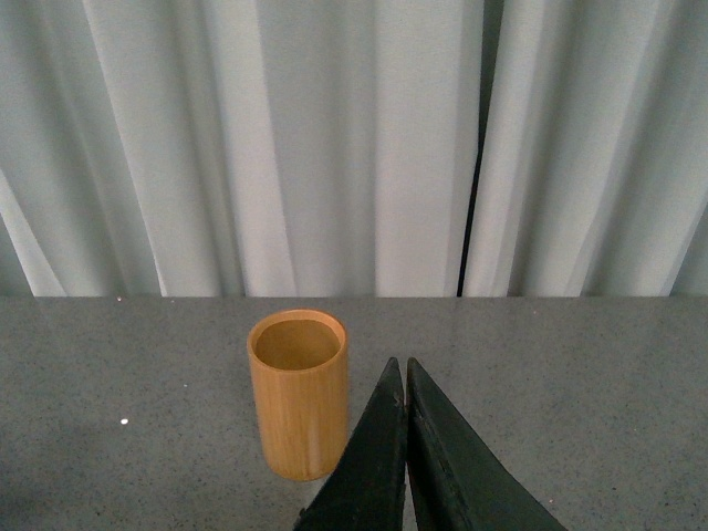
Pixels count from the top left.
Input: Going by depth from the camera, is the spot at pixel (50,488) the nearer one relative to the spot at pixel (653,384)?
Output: yes
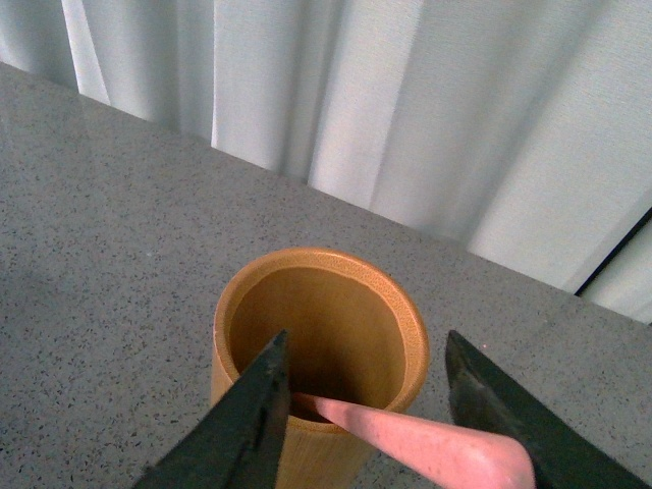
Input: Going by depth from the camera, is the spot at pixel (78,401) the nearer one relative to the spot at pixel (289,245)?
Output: yes
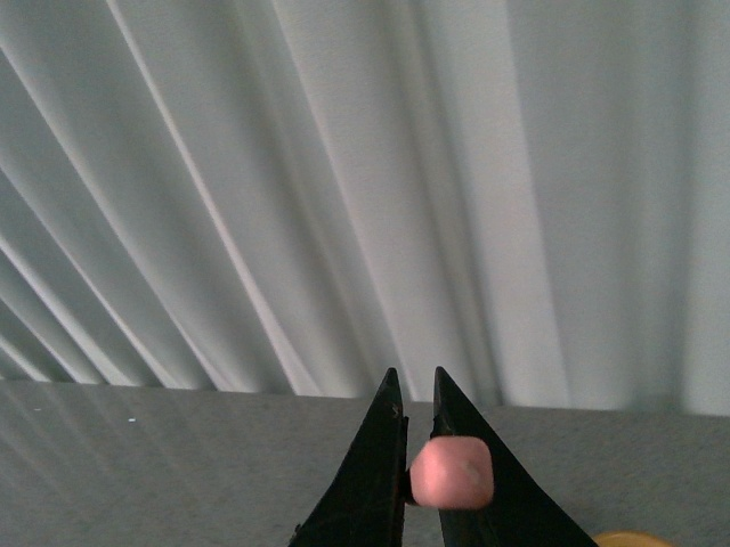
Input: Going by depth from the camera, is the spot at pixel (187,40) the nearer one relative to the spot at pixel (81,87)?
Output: yes
